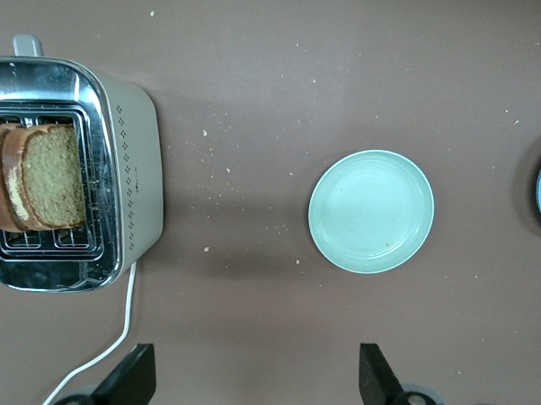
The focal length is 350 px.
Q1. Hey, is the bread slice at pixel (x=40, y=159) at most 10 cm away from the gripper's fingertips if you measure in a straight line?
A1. No.

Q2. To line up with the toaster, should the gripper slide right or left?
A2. Left.

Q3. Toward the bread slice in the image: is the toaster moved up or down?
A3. Down.

